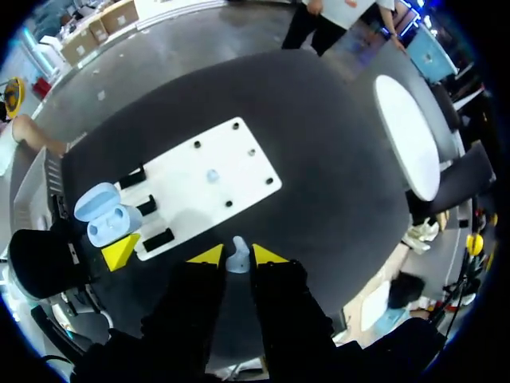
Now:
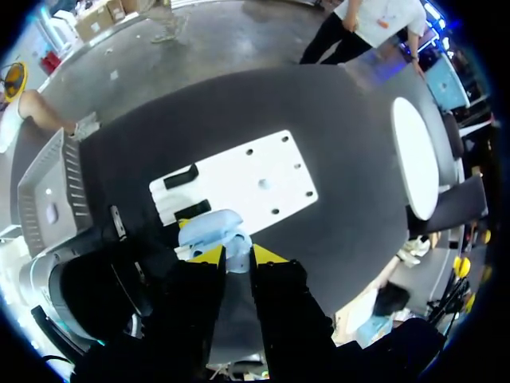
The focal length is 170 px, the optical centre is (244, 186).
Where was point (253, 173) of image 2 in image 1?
[202, 165]
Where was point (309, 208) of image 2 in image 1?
[272, 197]
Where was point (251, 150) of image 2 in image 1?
[198, 142]
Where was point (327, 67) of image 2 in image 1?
[288, 51]
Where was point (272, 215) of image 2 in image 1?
[225, 208]
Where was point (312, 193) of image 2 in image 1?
[273, 180]
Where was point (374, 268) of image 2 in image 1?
[372, 262]
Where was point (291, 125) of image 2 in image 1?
[243, 113]
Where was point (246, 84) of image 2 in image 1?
[198, 82]
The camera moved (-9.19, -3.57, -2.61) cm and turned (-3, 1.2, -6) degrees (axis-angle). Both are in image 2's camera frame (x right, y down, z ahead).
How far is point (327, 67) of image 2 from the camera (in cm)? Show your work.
Same point in image 1: (288, 51)
Lens distortion: too large to triangulate
Depth by eye ≈ 38.4 cm
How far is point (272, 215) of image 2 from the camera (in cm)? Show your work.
Same point in image 1: (225, 208)
Lens distortion: small
Without the rotation = (225, 208) rotated by (3, -1.2, 6) degrees = (220, 197)
Shift in x = 220 - 272 = -52 px
Pixels from centre = 220 - 244 = -24 px
Depth = (focal length * move right - pixels from centre * move ahead) / shift = (170 * (-9.19) - (-24) * (-2.61)) / (-52) = (-1562.3 - 62.64) / (-52) = -1624.94 / (-52) = 31.2 cm
